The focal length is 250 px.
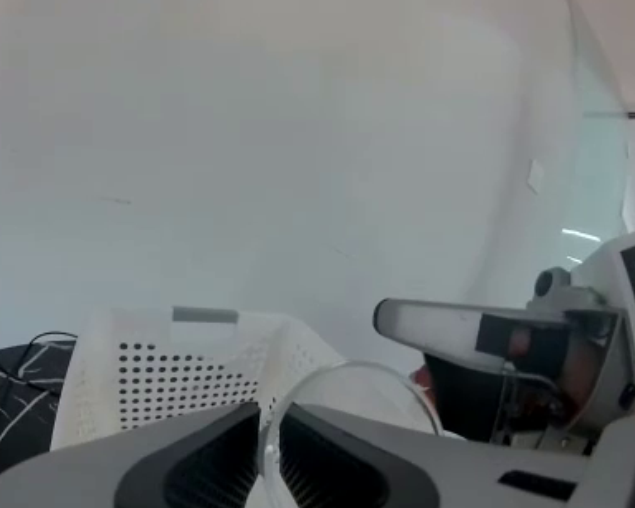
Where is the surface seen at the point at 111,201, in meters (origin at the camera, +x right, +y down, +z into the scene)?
(-0.368, -0.108, 0.359)

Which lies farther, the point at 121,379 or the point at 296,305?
the point at 296,305

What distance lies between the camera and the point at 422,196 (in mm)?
555

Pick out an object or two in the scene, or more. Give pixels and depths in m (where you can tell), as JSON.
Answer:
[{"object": "white perforated basket", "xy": [157, 361], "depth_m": 0.227}, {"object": "clear cup", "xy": [381, 389]}]

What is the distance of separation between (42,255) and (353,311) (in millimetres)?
691

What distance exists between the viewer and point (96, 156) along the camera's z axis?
334mm

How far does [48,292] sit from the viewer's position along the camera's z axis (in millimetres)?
336

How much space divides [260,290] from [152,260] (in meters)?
0.219

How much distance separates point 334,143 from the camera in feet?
1.539

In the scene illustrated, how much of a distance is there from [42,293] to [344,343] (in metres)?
0.706

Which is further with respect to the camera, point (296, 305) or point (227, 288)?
point (296, 305)

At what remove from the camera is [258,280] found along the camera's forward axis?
1.568 ft

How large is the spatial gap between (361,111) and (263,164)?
0.222 meters

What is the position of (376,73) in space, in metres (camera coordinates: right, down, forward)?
(0.130, -0.366, 0.465)

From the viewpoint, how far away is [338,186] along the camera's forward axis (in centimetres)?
49.0

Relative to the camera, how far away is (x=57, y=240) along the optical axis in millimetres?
330

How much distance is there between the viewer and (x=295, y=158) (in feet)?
1.484
